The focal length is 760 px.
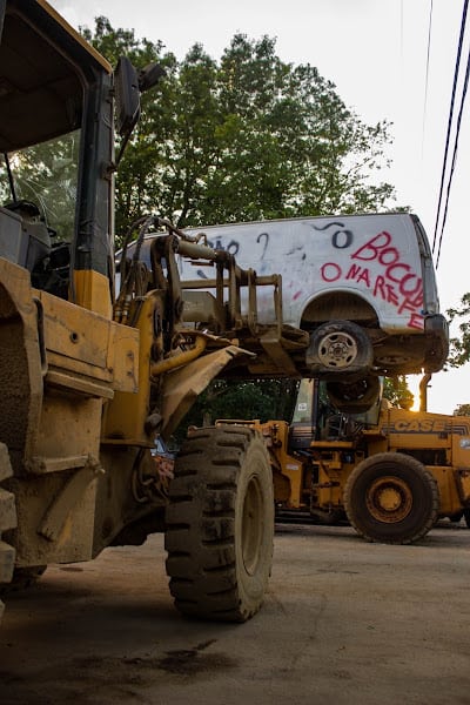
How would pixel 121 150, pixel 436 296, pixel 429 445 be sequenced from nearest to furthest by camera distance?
pixel 121 150
pixel 436 296
pixel 429 445

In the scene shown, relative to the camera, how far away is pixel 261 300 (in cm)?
845

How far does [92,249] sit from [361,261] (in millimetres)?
5455

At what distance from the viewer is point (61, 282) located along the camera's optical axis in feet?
11.3

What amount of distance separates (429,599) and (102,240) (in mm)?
3642

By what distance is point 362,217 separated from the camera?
862cm

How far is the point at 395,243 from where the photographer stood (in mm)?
8445

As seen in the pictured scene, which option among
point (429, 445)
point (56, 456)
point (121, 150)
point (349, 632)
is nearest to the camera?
point (56, 456)

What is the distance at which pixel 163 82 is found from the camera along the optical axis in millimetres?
20344

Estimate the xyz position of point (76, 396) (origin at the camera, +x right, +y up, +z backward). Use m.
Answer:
(-0.64, -0.18, -3.10)

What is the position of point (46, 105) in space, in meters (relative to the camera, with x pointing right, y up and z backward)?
(-0.88, 1.15, -3.56)

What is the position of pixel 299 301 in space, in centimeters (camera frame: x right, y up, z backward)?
(73, 58, -864)

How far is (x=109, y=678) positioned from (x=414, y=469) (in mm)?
7929

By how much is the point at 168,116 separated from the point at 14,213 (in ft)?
57.9

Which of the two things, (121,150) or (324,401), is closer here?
(121,150)

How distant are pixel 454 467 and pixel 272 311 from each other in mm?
4710

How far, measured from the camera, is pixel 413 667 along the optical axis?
3.51 metres

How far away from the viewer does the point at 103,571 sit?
6.57 metres

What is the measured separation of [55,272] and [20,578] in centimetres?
243

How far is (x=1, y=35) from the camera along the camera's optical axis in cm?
301

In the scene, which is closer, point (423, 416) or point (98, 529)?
point (98, 529)

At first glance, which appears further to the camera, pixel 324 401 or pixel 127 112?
pixel 324 401

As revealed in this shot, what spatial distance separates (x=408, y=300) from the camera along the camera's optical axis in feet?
27.6
